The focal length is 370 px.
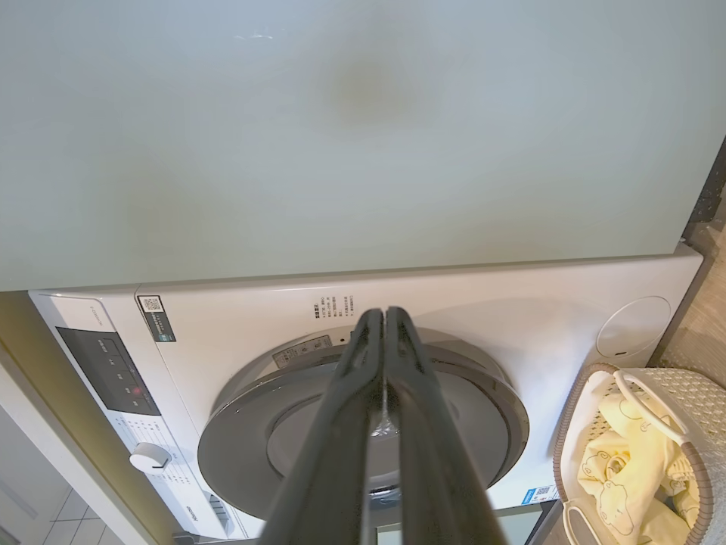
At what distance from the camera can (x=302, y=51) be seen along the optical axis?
1.058ft

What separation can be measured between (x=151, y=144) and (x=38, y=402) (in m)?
0.385

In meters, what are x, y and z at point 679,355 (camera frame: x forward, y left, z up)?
(0.530, -0.491, -0.127)

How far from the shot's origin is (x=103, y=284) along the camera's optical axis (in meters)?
0.410

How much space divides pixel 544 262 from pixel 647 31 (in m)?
0.244

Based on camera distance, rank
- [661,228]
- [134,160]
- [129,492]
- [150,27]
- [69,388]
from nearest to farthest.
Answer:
[150,27] < [134,160] < [661,228] < [69,388] < [129,492]

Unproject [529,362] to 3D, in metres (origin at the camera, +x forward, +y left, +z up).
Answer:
(0.526, -0.244, -0.131)

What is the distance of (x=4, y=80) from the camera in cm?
31.4

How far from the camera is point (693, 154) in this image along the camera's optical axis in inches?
15.31

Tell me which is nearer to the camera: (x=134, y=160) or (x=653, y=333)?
(x=134, y=160)

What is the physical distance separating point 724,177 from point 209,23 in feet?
1.963

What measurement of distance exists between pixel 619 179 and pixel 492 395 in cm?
30.1

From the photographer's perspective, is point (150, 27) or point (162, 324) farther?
point (162, 324)

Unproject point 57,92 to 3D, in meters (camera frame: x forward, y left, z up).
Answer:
(0.322, 0.253, 0.148)

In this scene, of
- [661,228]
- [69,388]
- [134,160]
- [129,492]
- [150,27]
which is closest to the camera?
[150,27]

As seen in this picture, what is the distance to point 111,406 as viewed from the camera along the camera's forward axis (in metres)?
0.514

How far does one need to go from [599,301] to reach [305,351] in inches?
15.66

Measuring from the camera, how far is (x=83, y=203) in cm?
36.7

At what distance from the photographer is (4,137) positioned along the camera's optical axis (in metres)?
0.333

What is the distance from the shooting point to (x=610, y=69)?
34.3 centimetres

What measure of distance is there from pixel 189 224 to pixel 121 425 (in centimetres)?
35.4

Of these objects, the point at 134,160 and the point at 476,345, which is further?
the point at 476,345

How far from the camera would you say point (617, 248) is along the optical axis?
0.441 m
